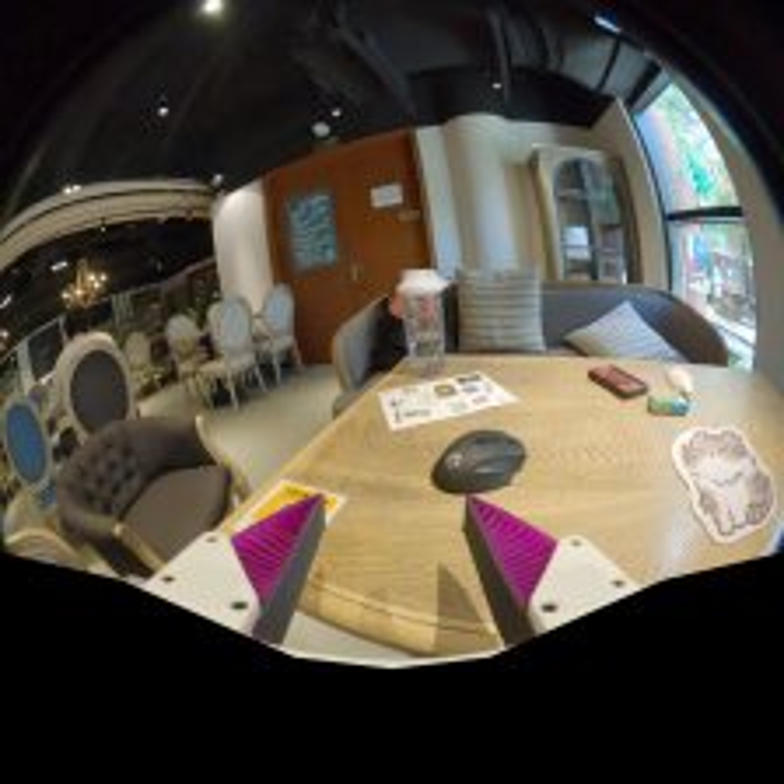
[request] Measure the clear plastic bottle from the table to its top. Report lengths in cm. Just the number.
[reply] 21.5
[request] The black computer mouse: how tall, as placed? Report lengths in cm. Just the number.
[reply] 3.5
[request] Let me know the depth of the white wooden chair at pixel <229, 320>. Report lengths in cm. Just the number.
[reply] 250.6
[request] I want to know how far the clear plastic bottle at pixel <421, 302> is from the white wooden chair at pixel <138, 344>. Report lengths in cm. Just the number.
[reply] 479.0
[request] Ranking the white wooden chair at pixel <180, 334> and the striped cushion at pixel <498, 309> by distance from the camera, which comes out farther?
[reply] white wooden chair
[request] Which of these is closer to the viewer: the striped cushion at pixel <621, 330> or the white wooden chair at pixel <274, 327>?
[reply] striped cushion
